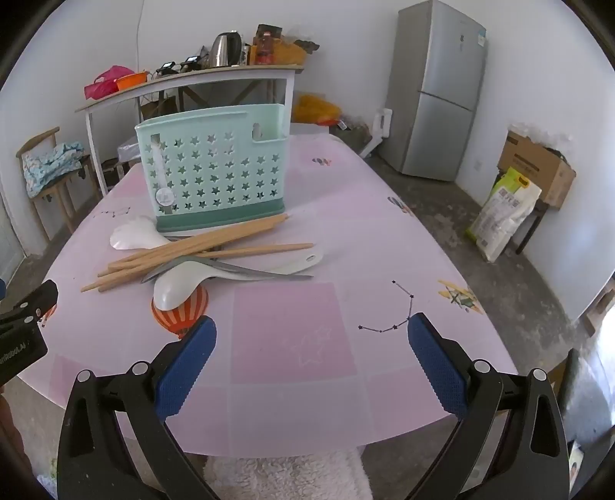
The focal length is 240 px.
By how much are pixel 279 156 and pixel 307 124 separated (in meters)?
1.59

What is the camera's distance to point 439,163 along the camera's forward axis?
5.472 feet

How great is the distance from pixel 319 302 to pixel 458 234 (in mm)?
1323

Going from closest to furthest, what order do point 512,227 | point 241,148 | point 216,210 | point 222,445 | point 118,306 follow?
point 222,445 → point 118,306 → point 241,148 → point 216,210 → point 512,227

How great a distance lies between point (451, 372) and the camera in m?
0.06

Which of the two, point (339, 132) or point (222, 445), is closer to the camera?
point (222, 445)

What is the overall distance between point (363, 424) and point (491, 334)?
0.523ft

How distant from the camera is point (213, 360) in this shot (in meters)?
0.15

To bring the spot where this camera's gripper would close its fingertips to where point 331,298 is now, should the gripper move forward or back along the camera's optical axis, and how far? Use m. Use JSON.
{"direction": "forward", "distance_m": 0.080}

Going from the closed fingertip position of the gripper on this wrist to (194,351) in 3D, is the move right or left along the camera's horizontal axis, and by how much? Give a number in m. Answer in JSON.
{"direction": "left", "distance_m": 0.049}

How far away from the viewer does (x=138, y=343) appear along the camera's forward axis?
0.15m

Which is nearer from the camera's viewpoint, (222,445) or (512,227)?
(222,445)

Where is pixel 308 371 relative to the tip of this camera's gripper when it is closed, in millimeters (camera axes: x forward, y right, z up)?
(26, -5, -49)

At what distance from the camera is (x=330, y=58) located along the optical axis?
148.9 centimetres

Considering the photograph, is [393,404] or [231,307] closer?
[393,404]

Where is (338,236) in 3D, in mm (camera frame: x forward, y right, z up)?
(280, 29, 19)

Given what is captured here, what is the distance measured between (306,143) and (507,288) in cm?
116.0

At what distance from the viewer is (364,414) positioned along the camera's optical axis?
5.17 inches

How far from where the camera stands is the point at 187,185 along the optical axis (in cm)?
23.1

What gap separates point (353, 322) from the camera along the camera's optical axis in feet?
0.62

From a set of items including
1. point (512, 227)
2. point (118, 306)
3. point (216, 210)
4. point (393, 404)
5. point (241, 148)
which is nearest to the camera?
point (393, 404)

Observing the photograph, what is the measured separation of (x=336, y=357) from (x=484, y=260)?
1269 mm

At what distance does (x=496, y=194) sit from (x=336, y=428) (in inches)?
54.38

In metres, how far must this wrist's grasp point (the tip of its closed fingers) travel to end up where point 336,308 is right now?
0.07

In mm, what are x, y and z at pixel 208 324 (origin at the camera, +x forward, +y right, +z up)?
(95, -48, -32)

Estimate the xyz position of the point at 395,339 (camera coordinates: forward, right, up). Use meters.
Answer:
(0.178, 0.067, -0.072)

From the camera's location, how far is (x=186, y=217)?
10.09 inches
